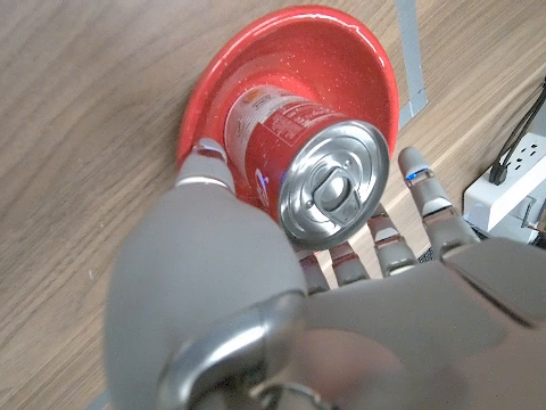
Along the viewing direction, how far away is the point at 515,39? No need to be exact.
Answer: 0.28 m
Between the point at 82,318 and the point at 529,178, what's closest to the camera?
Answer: The point at 82,318
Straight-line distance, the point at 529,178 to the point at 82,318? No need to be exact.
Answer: 0.59 m
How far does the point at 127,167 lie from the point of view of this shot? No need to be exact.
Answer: 0.18 m
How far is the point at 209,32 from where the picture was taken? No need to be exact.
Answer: 0.16 m
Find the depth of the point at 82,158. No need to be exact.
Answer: 0.17 m
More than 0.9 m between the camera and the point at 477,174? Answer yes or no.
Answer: No
